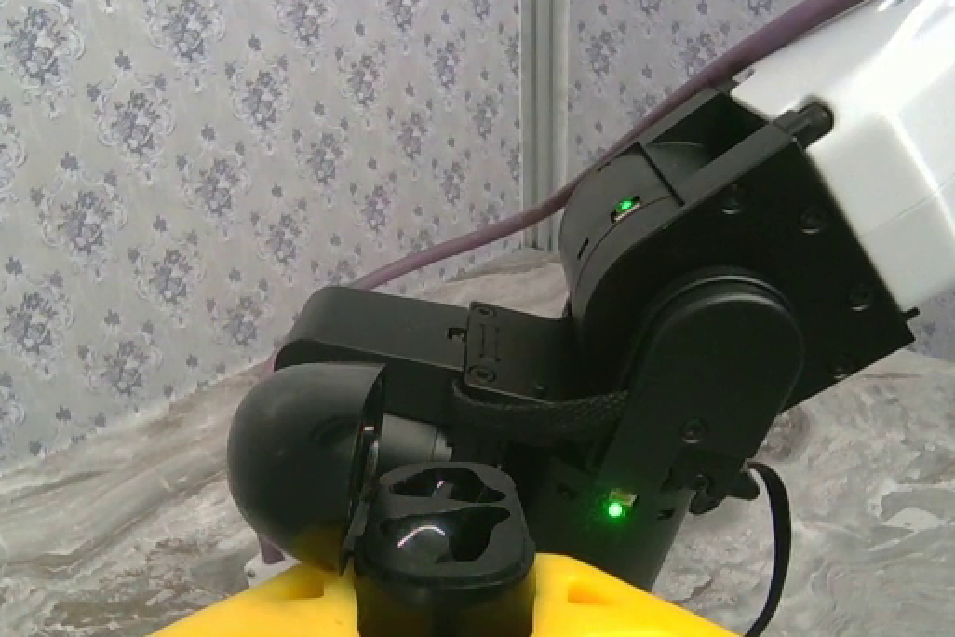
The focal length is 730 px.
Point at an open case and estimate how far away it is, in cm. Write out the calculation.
Location: (434, 596)
Endpoints: (360, 618), (531, 618)
Apparent size = 531 - 360 = 171 px
Actual size: about 1.8 cm
Depth = focal length * actual size / apparent size = 730 * 1.8 / 171 = 7.7 cm
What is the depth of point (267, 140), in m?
0.66
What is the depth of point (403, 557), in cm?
7.7
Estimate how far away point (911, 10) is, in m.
0.15
